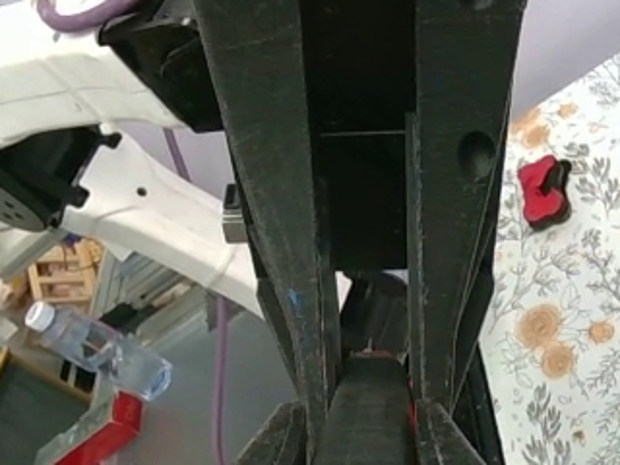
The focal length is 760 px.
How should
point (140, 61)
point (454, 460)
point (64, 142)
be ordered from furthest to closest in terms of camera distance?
point (64, 142), point (140, 61), point (454, 460)

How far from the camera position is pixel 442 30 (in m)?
0.15

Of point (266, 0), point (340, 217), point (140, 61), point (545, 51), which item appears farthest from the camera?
point (545, 51)

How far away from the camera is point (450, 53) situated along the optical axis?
156 millimetres

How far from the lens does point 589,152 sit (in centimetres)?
67.7

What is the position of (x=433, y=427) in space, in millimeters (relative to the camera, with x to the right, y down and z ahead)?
(20, 32, 123)

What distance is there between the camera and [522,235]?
67.5 centimetres

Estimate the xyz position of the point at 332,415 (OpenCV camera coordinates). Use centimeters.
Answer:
(0.4, 3.2, 13.2)

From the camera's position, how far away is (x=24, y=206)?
48.3 centimetres

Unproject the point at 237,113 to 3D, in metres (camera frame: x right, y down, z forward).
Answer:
(-0.014, -0.024, 0.159)

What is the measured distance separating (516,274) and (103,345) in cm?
51.2

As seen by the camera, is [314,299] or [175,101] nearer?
[314,299]

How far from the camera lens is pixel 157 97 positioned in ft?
1.10

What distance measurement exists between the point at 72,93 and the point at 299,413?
0.948ft

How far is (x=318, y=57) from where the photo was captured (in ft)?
0.56

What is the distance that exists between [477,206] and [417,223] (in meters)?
0.01

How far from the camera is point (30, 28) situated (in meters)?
0.38

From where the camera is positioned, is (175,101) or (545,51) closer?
(175,101)

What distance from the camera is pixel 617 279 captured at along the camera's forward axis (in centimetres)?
57.4

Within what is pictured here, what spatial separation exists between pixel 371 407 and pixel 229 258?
1.292ft

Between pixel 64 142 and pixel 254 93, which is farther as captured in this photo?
pixel 64 142

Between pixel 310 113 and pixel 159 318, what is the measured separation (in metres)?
0.94

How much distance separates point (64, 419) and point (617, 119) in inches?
81.59
